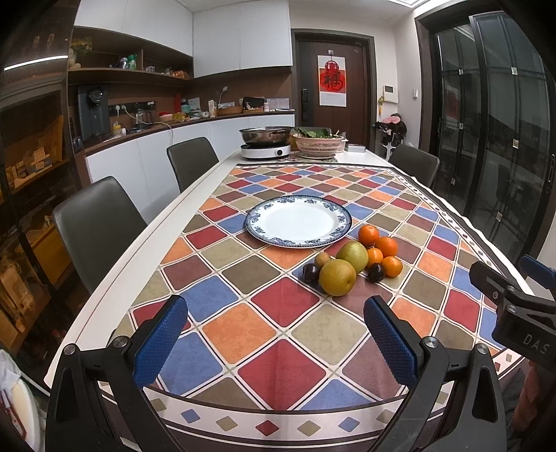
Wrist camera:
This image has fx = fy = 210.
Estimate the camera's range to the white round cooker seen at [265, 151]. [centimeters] roughly 93 cm
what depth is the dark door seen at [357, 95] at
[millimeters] roughly 2061 mm
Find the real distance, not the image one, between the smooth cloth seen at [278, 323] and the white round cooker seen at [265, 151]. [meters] roughly 0.85 m
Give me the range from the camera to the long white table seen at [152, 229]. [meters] roughly 0.46 m
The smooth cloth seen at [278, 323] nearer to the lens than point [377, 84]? yes
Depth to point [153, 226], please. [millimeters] roughly 472 mm
